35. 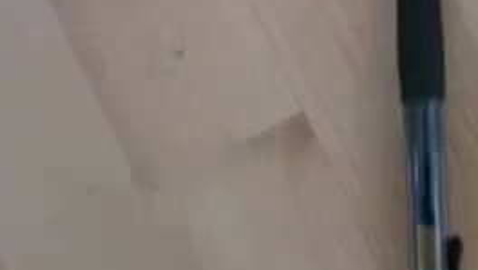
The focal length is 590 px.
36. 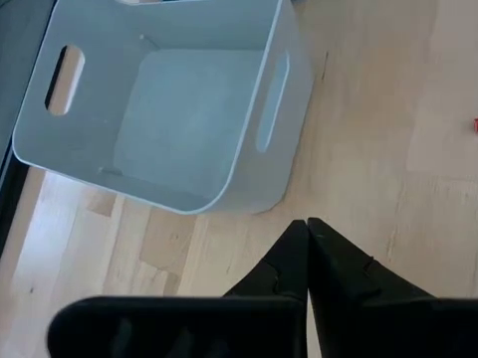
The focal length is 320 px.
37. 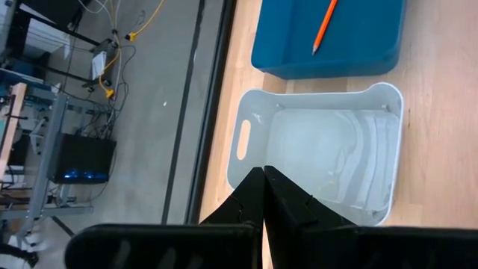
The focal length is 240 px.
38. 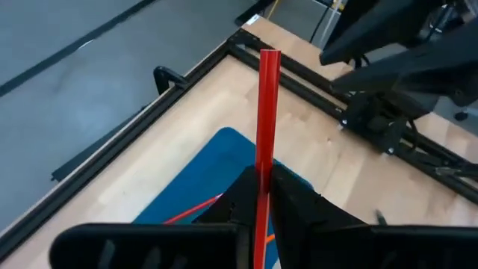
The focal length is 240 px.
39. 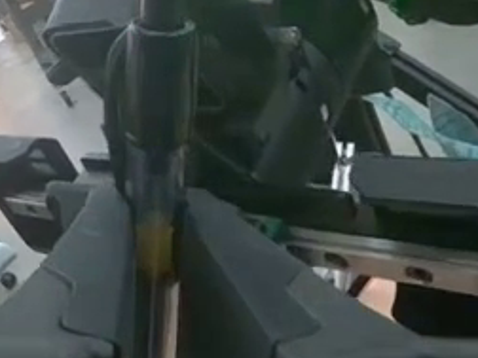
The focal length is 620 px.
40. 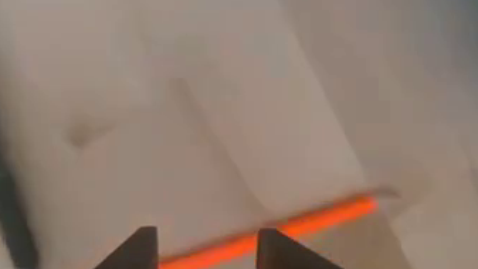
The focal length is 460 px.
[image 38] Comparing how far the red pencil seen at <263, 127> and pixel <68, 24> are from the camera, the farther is pixel <68, 24>.
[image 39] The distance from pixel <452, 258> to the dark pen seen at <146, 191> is 8.9 centimeters.
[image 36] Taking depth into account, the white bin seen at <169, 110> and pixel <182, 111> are 1.6 centimeters apart.
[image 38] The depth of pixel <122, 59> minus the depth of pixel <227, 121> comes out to 110.5 centimeters.
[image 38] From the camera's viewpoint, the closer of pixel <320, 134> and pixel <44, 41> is pixel <320, 134>.
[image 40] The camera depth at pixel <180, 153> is 18.5 centimeters.
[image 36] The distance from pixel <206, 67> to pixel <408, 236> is 20.7 centimeters.
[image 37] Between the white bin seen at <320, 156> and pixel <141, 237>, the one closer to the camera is pixel <141, 237>.
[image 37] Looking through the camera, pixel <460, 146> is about 24.3 centimeters away.
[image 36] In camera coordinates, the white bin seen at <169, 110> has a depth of 29.0 centimeters.
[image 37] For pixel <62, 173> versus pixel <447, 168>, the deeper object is pixel <62, 173>.
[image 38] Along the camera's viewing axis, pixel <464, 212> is 46.5 centimeters out.
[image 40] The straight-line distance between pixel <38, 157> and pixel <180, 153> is 5.5 centimeters.
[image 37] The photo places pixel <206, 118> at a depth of 47.4 centimeters.
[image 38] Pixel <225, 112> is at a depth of 50.5 centimeters.
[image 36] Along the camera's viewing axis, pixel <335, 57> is 22.6 centimeters out.
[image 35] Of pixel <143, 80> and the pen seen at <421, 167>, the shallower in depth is the pen seen at <421, 167>.
